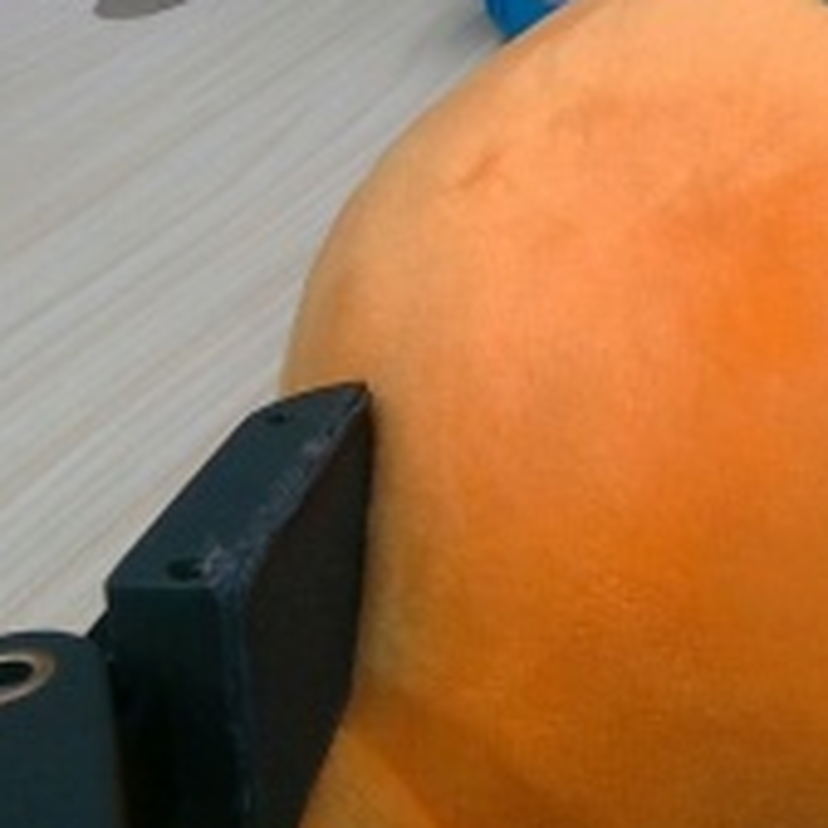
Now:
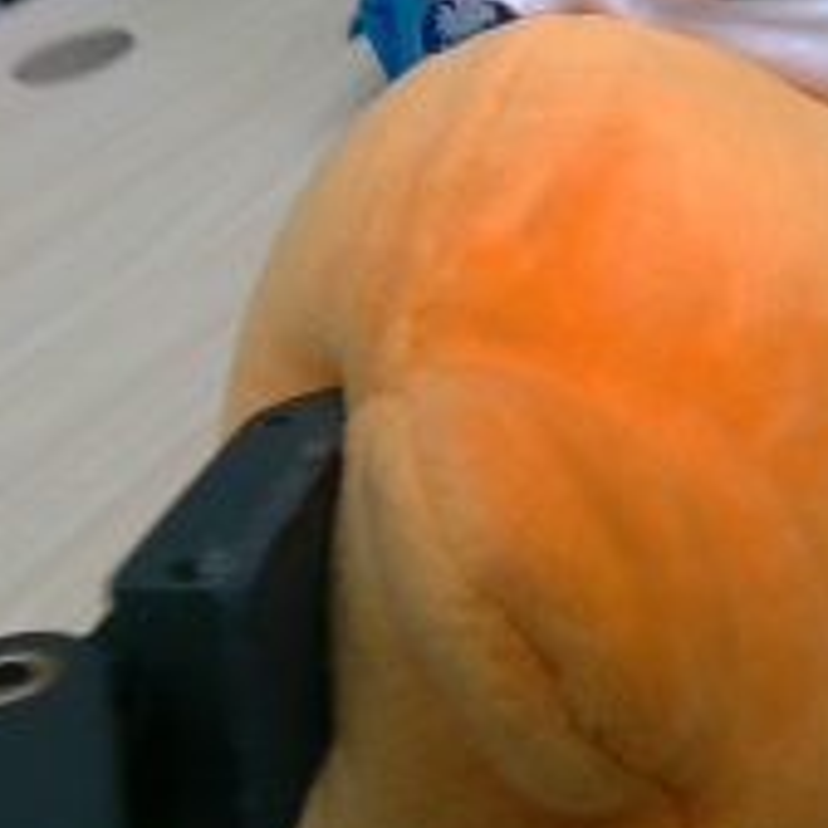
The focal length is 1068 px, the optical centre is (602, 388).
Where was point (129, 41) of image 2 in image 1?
out of view
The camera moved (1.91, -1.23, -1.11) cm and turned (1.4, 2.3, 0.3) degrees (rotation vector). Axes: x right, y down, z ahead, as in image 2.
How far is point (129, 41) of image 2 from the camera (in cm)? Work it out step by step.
Match in image 1: out of view, so can't triangulate
Depth by eye ≈ 43.7 cm
